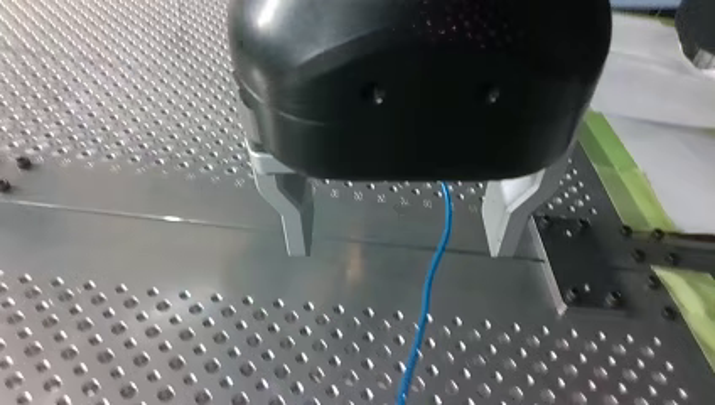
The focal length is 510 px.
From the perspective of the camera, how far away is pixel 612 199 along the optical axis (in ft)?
1.56

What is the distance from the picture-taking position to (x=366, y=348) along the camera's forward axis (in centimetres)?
31.9

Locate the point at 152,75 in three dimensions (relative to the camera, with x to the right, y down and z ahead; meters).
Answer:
(-0.223, -0.152, 0.544)

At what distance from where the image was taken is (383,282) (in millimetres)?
363

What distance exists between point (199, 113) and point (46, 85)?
0.504 feet

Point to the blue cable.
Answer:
(429,292)

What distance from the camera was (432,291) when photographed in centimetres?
36.2

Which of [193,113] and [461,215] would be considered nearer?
[461,215]

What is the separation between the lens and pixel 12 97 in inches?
18.83

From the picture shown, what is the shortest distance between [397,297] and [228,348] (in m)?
0.12

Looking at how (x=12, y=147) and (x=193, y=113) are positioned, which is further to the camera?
(x=193, y=113)

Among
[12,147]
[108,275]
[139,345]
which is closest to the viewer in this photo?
[139,345]

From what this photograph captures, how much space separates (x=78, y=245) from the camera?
353 millimetres

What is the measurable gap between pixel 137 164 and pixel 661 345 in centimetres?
42.0

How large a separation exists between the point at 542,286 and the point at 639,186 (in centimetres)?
19.7

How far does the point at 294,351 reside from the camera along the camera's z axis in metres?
0.31

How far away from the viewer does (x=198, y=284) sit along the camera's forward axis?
34.1 centimetres

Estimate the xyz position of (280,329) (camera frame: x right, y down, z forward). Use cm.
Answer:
(-5.2, 7.0, 32.1)
